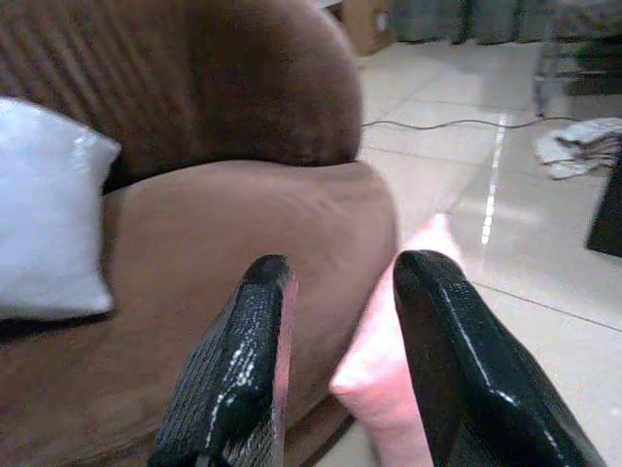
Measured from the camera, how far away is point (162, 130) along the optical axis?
769 millimetres

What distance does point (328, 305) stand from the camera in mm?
465

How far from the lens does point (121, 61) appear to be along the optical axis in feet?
2.347

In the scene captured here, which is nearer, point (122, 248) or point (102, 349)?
point (102, 349)

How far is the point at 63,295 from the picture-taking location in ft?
1.345

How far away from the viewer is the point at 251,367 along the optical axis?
59 millimetres

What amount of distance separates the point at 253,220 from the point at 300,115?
23.0 cm

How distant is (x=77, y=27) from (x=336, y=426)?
2.612 ft

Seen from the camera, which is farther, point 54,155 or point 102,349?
point 54,155

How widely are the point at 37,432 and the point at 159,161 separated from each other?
540 millimetres

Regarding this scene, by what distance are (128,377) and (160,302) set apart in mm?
91

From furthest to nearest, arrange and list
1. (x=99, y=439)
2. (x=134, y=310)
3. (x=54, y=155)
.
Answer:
(x=54, y=155), (x=134, y=310), (x=99, y=439)

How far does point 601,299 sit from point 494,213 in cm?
35.6

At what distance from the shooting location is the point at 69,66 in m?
0.691

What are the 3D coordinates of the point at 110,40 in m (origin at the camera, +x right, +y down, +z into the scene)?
(-0.365, -0.345, 0.709)

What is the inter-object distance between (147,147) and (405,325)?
78.4 centimetres

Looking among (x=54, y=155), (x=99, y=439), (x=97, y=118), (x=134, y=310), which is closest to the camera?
(x=99, y=439)

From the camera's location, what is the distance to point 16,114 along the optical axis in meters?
0.555

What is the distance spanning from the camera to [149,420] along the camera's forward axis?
0.366 meters

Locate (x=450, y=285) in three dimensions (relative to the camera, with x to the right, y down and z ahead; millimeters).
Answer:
(26, 10, 76)

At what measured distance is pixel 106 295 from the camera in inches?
17.55

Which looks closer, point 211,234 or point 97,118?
point 211,234

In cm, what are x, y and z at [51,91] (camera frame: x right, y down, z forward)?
(-45.1, -24.3, 68.3)
